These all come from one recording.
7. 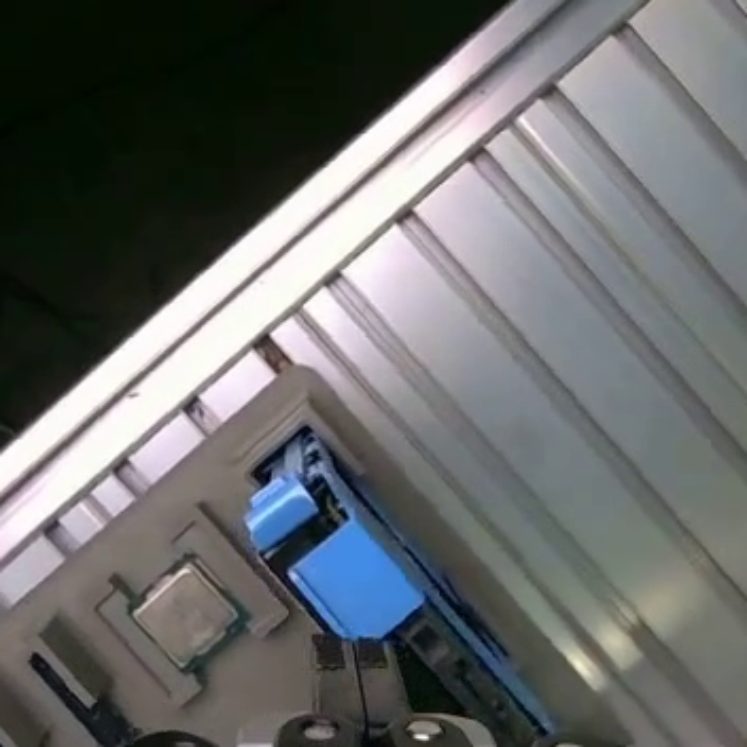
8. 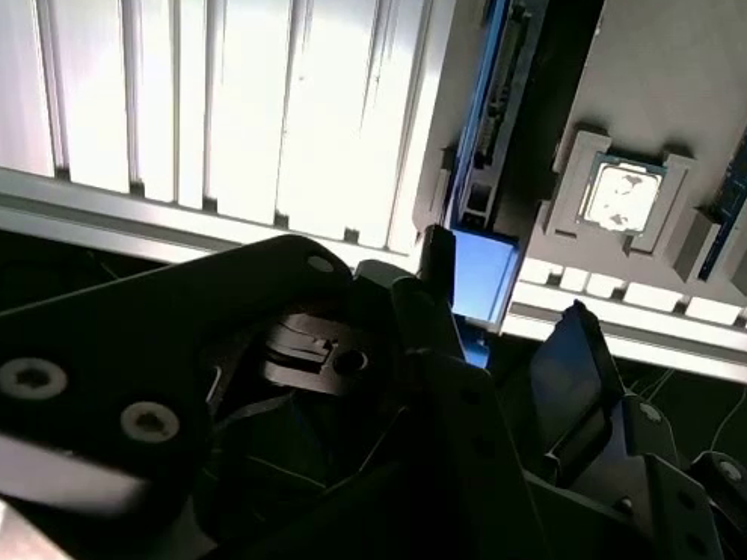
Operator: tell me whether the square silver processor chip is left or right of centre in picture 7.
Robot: Left.
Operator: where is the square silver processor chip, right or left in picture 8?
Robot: Right.
